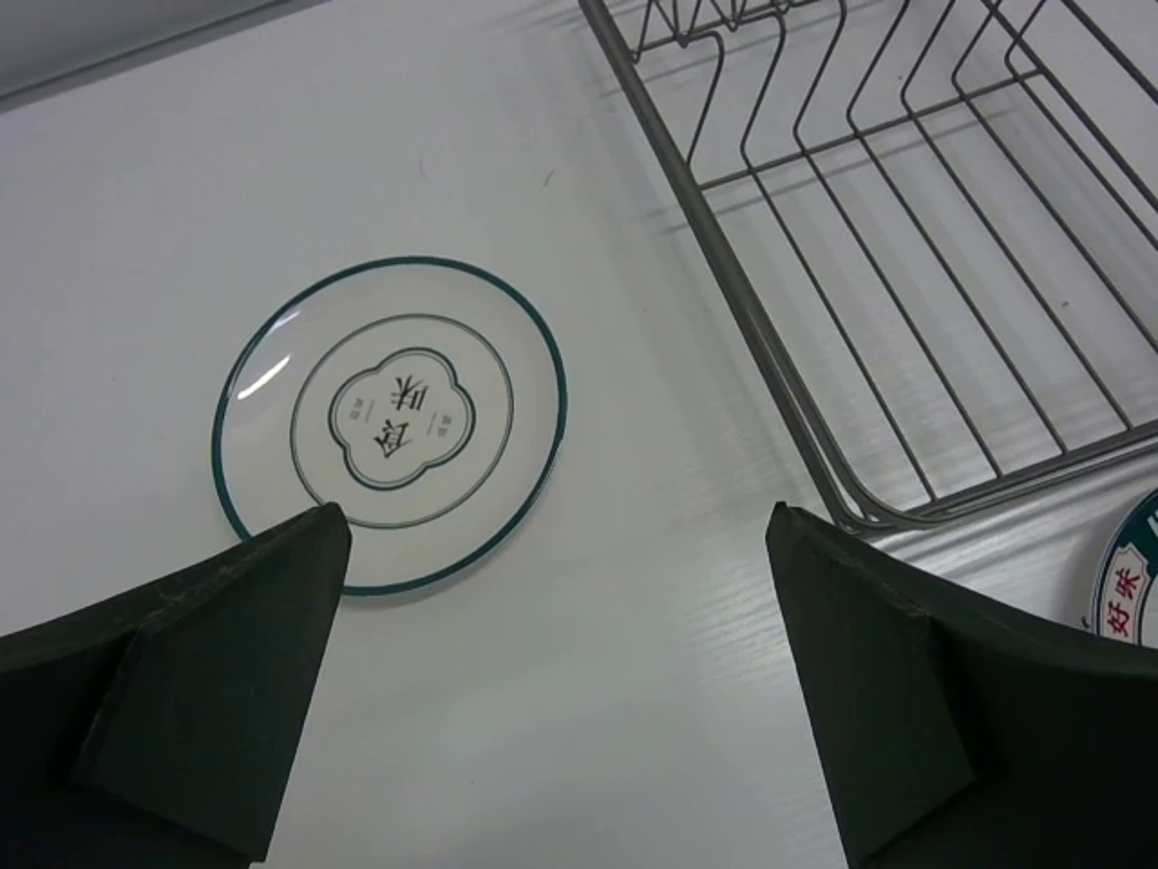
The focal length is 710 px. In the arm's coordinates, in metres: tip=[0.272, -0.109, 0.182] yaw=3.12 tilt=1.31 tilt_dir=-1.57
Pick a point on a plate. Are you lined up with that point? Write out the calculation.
Plate: at (400, 393)
Going straight down, the gripper lands at: (615, 650)
Error right in the image ≈ -0.107 m
Error up in the image ≈ 0.130 m
Image right, in the arm's axes = (cos(yaw), sin(yaw)) = (cos(3.12), sin(3.12)) = (-1.000, 0.022)
Image up, in the arm's axes = (-sin(yaw), cos(yaw)) = (-0.022, -1.000)
Move = error right × image right + error up × image up = -0.107 × (-1.000, 0.022) + 0.130 × (-0.022, -1.000) = (0.104, -0.132) m
Goal = tip + move = (0.272, -0.109) + (0.104, -0.132) = (0.376, -0.241) m
Length of the move = √(0.104² + (-0.132)²) = 0.168 m
Lined up (within 0.02 m)? 0.168 ≥ 0.02, so no
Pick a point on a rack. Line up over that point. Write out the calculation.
Rack: at (911, 181)
Going straight down, the gripper lands at: (615, 650)
Error right in the image ≈ 0.169 m
Error up in the image ≈ 0.239 m
Image right, in the arm's axes = (cos(yaw), sin(yaw)) = (cos(3.12), sin(3.12)) = (-1.000, 0.022)
Image up, in the arm's axes = (-sin(yaw), cos(yaw)) = (-0.022, -1.000)
Move = error right × image right + error up × image up = 0.169 × (-1.000, 0.022) + 0.239 × (-0.022, -1.000) = (-0.174, -0.235) m
Goal = tip + move = (0.272, -0.109) + (-0.174, -0.235) = (0.098, -0.344) m
Length of the move = √((-0.174)² + (-0.235)²) = 0.292 m
Lined up to begin with (within 0.02 m)? 0.292 ≥ 0.02, so no
